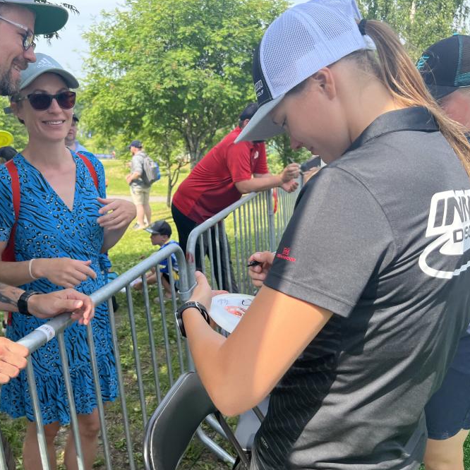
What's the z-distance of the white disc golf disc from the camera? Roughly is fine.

5 feet

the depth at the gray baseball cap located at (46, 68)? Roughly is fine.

6 feet

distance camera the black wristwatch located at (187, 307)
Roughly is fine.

4 feet

